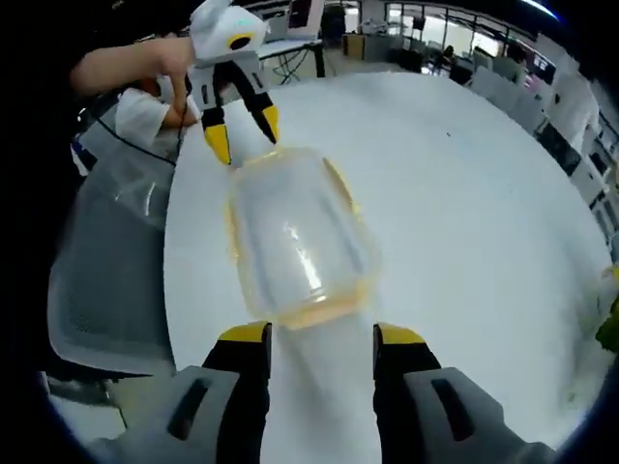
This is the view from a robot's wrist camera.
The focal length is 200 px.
Which one is more in the foreground, point (x=468, y=153) or point (x=248, y=334)?
[1] point (x=248, y=334)
[2] point (x=468, y=153)
1
Tell me which of point (x=375, y=209) and point (x=220, y=152) sits nearer to the lens.
[1] point (x=375, y=209)
[2] point (x=220, y=152)
2
How much further from the camera does the container seen at (x=295, y=237) appear to be than point (x=358, y=352)?
[1] 0.274m
[2] 0.177m
[3] 0.074m
[4] 0.114m
3
What's the range from the camera to point (x=308, y=338)?
[1] 0.184m
[2] 0.054m
[3] 0.100m
[4] 0.029m
1
Measure how far point (x=375, y=209) and the container seen at (x=295, y=237) are from each other.
[1] 0.108m
[2] 0.062m
[3] 0.188m
1
For this image, determine the depth of point (x=434, y=317).
[1] 0.178m
[2] 0.338m
1
